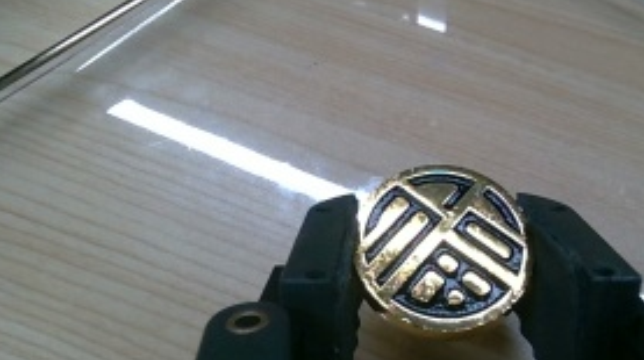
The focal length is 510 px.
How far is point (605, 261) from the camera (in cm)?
7.3
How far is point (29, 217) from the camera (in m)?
0.129
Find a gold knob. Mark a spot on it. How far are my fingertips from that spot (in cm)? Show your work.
Where the fingertips would meet: pixel (432, 226), depth ≈ 11.2 cm
Gold knob: pixel (442, 249), depth ≈ 8.7 cm
Ahead = object depth − fingertip depth = 8.7 − 11.2 = -2.5 cm
Right of the fingertips ≈ 0.0 cm
Down from the fingertips ≈ 0.2 cm
Distance = √(ahead² + right² + down²) = √((-2.5)² + 0.0² + 0.2²) = 2.5 cm
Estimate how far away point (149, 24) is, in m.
0.164
